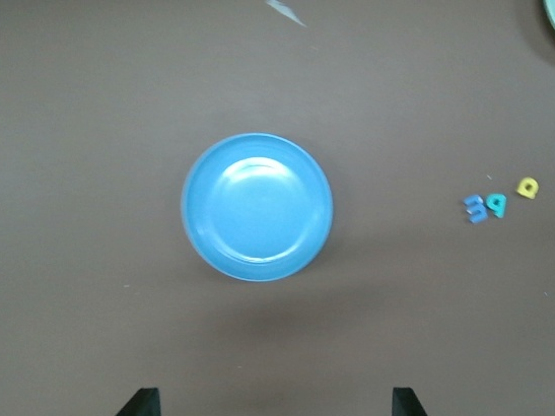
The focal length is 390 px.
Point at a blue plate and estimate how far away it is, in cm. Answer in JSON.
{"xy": [257, 203], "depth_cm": 53.7}
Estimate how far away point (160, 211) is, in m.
0.543
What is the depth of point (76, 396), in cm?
58.9
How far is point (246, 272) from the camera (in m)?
0.544
